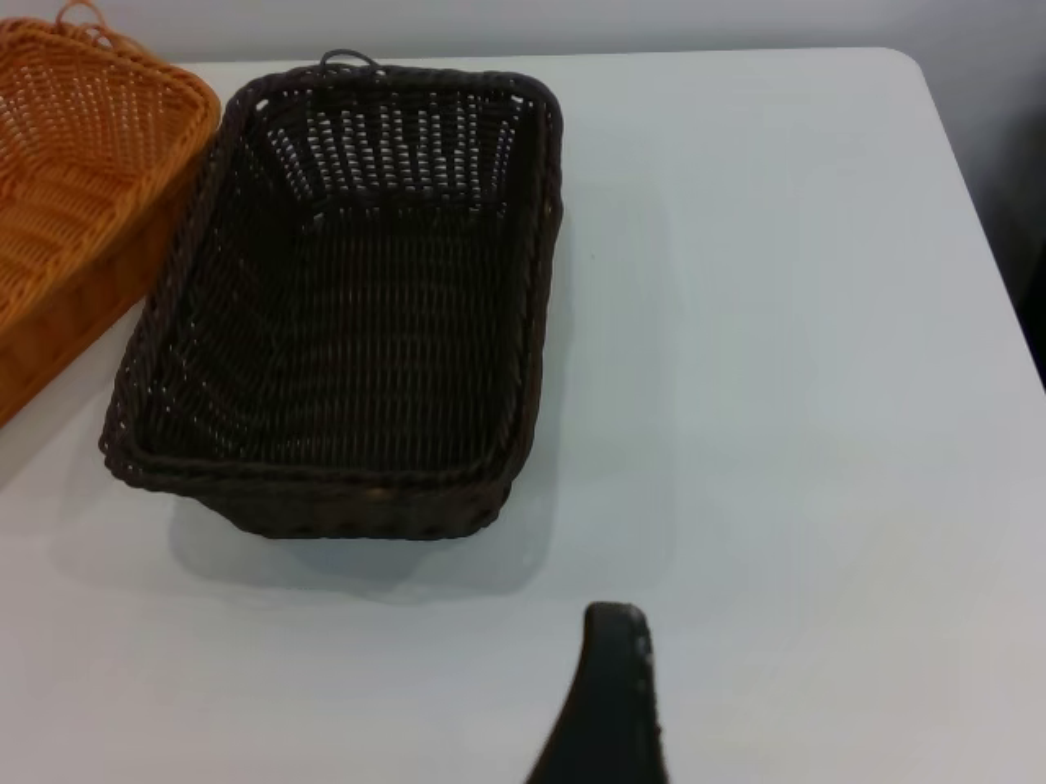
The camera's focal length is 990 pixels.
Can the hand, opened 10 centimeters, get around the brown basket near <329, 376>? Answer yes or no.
no

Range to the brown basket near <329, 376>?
approximately 23.4 inches

